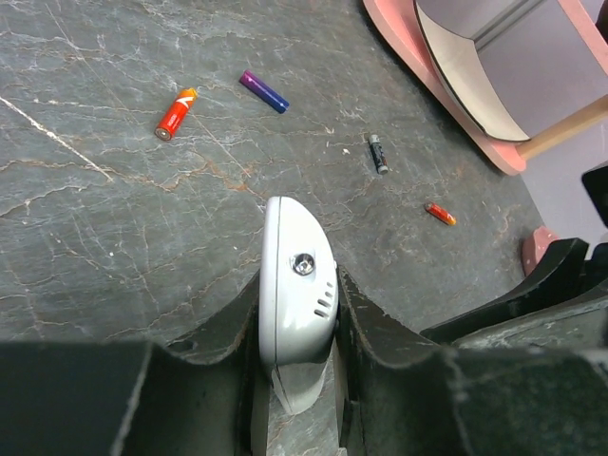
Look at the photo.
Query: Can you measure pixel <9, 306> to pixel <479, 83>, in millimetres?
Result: 653 millimeters
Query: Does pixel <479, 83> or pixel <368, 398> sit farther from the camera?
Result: Pixel <479, 83>
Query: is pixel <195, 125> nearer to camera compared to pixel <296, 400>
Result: No
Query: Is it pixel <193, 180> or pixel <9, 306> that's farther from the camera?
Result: Pixel <193, 180>
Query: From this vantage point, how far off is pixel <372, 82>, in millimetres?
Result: 448 millimeters
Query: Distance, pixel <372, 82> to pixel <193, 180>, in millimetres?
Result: 304 millimeters
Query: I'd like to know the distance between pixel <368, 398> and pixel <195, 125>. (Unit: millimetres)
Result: 219 millimeters
